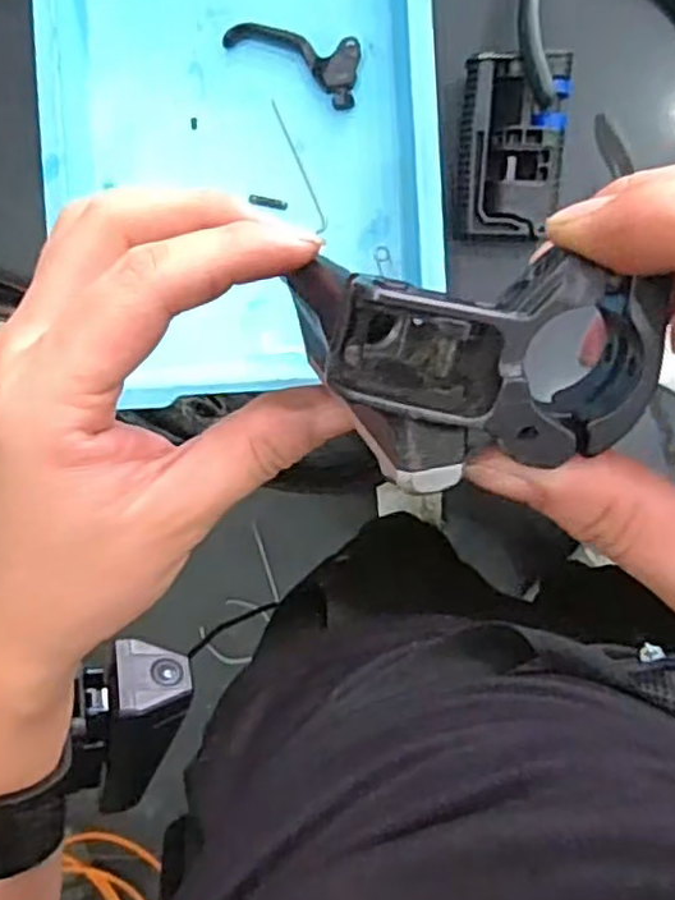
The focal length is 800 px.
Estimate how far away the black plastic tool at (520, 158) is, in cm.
43.9
